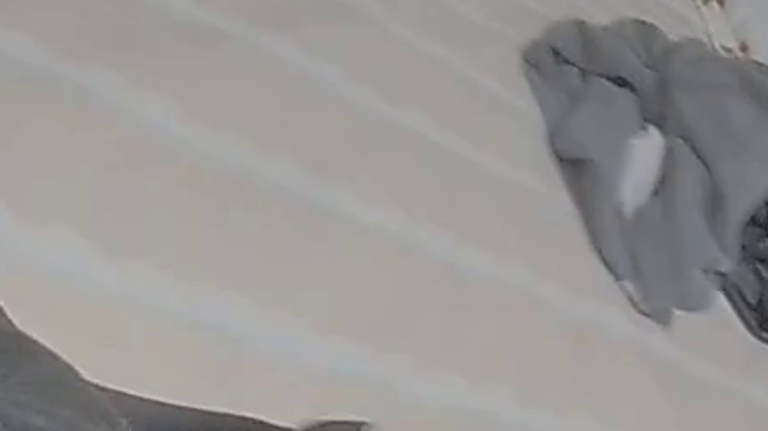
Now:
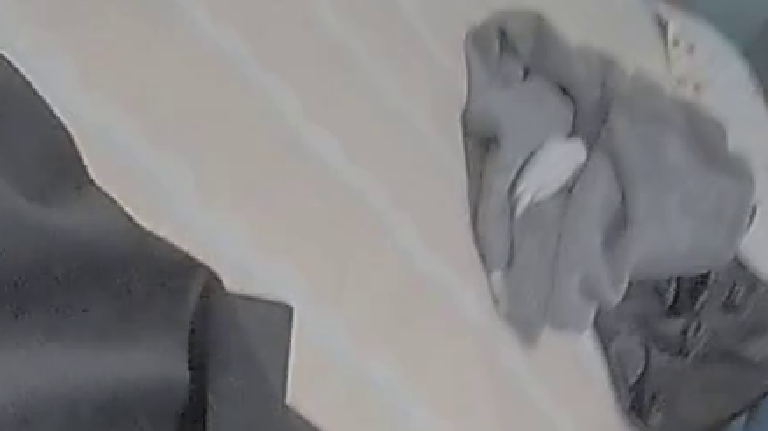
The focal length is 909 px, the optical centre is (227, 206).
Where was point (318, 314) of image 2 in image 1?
[530, 418]
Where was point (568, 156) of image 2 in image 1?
[651, 149]
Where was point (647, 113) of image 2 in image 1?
[704, 83]
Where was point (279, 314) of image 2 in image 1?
out of view
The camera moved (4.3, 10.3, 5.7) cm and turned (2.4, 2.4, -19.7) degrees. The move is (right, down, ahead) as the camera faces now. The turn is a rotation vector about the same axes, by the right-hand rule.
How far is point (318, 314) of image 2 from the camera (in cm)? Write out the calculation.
In image 1: (530, 418)
Lens distortion: too large to triangulate
Depth by eye: about 32.3 cm
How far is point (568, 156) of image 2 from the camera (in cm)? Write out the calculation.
In image 1: (651, 149)
Lens distortion: too large to triangulate
Depth by eye: about 48.1 cm
